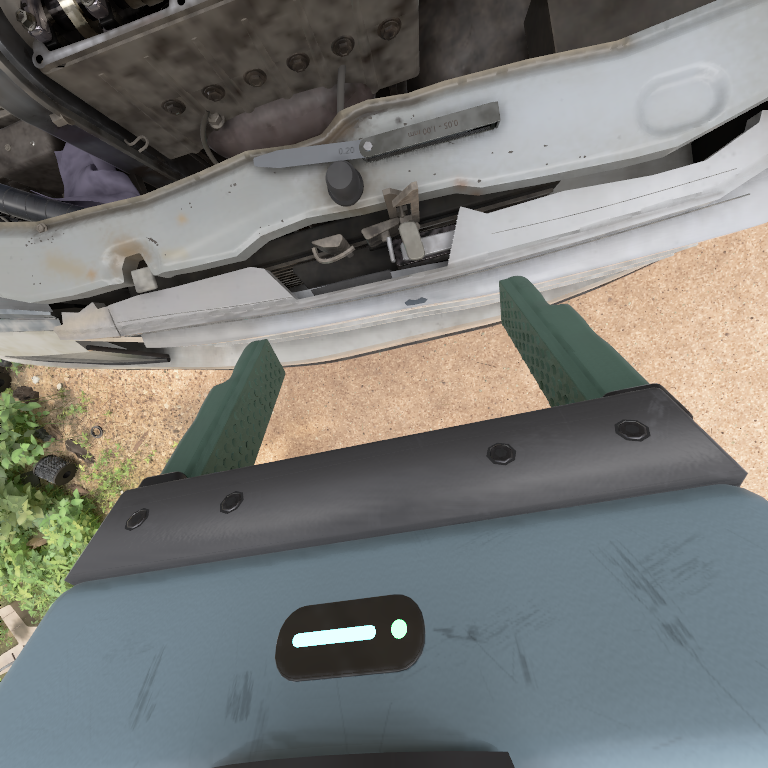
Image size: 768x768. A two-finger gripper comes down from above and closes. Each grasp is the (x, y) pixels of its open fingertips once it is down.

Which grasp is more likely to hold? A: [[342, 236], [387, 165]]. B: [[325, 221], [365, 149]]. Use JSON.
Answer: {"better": "B", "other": "slips"}

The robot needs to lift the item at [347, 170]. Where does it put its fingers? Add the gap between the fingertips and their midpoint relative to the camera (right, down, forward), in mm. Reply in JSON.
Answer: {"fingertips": [[320, 202], [370, 168]], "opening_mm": 46, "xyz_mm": [-30, -155, 272]}

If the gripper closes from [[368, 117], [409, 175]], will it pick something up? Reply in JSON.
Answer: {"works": true}

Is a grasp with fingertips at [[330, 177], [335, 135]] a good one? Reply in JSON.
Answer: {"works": false, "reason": "blocked"}

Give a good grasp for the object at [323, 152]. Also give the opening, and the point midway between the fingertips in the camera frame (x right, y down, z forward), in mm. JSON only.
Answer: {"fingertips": [[370, 125], [376, 176]], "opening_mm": 37, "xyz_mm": [-8, -180, 269]}

